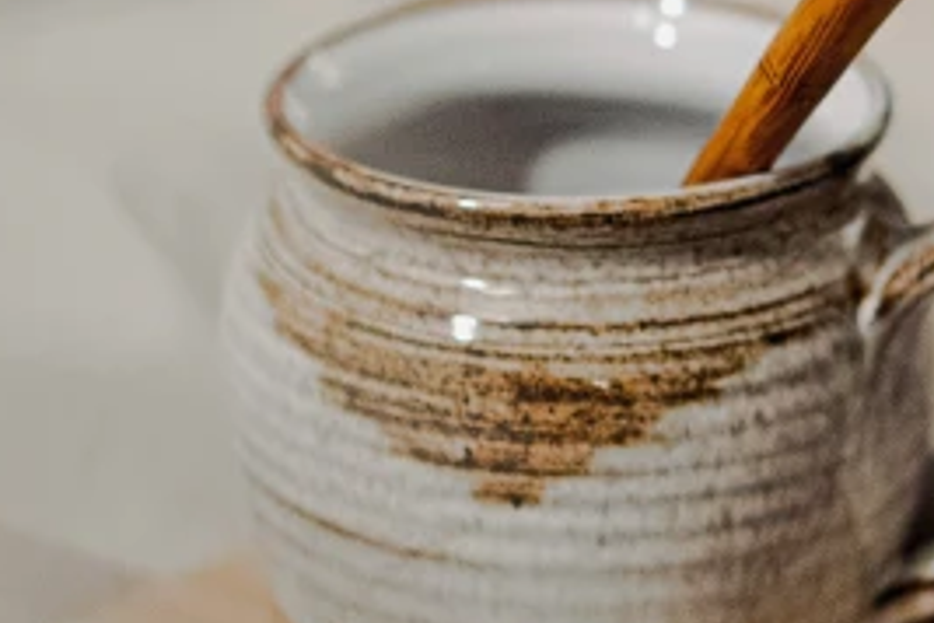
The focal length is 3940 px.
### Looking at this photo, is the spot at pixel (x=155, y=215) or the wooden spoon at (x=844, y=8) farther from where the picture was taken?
spot at pixel (x=155, y=215)

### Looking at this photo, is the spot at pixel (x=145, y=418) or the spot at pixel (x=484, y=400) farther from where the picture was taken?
spot at pixel (x=145, y=418)

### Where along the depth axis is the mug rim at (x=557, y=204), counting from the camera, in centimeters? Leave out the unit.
51.4

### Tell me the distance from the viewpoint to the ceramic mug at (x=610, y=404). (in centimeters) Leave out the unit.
51.9

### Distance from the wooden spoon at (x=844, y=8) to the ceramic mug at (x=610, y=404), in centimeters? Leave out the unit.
6.2

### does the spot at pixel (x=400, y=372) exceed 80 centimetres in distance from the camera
No

